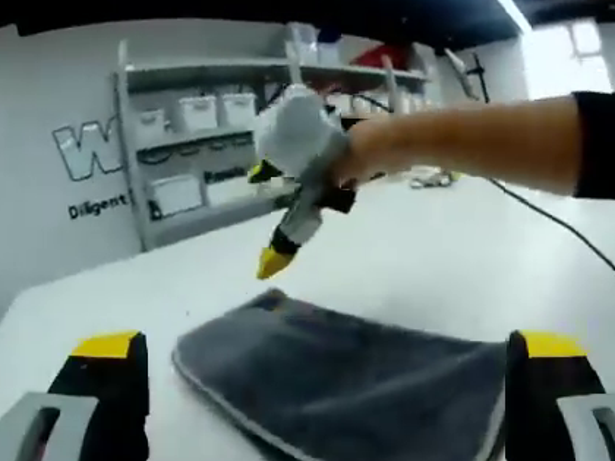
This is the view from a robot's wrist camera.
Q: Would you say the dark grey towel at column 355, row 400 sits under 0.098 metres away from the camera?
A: No
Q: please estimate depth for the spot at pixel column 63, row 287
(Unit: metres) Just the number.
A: 0.698
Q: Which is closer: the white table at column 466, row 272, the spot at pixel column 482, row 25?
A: white table at column 466, row 272
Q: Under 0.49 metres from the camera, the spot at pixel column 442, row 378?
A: Yes
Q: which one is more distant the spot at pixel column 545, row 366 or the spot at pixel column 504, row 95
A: spot at pixel column 504, row 95
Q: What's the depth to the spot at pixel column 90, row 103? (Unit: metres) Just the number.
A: 1.965
